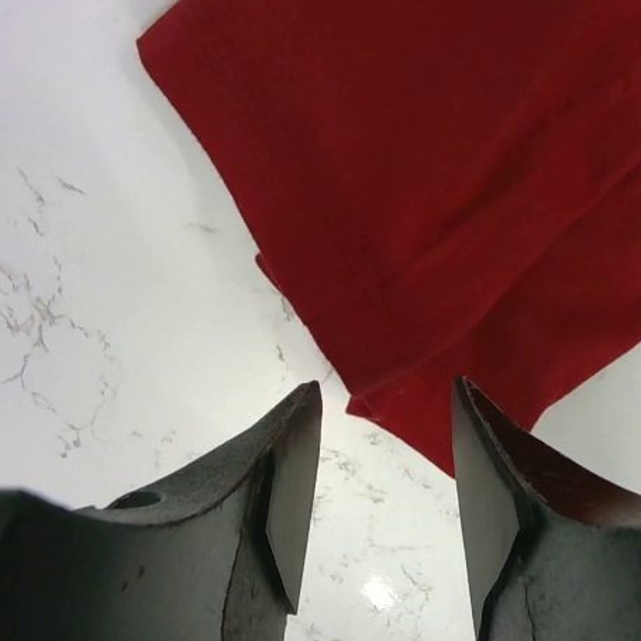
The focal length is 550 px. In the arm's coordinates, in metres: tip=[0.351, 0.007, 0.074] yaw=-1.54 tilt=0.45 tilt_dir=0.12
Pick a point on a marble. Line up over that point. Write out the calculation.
Marble: pixel (114, 334)
Spot straight below the gripper: (389, 335)
Gap right in the picture ~ -0.107 m
Gap up in the picture ~ -0.013 m
Picture right, in the arm's axes = (cos(yaw), sin(yaw)) = (cos(-1.54), sin(-1.54)) = (0.031, -1.000)
Picture up, in the arm's axes = (-sin(yaw), cos(yaw)) = (1.000, 0.031)
Move = gap right * picture right + gap up * picture up = -0.107 * (0.031, -1.000) + (-0.013) * (1.000, 0.031) = (-0.016, 0.107) m
Target = tip + move = (0.351, 0.007) + (-0.016, 0.107) = (0.335, 0.114) m
Length of the move = sqrt((-0.016)**2 + 0.107**2) = 0.108 m
Lined up before the move (within 0.02 m)? 0.108 >= 0.02, so no
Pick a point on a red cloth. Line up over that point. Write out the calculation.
Red cloth: pixel (486, 181)
Spot straight below the gripper: (389, 335)
Gap right in the picture ~ 0.029 m
Gap up in the picture ~ 0.049 m
Picture right, in the arm's axes = (cos(yaw), sin(yaw)) = (cos(-1.54), sin(-1.54)) = (0.031, -1.000)
Picture up, in the arm's axes = (-sin(yaw), cos(yaw)) = (1.000, 0.031)
Move = gap right * picture right + gap up * picture up = 0.029 * (0.031, -1.000) + 0.049 * (1.000, 0.031) = (0.050, -0.027) m
Target = tip + move = (0.351, 0.007) + (0.050, -0.027) = (0.401, -0.020) m
Length of the move = sqrt(0.050**2 + (-0.027)**2) = 0.057 m
Lined up before the move (within 0.02 m)? 0.057 >= 0.02, so no
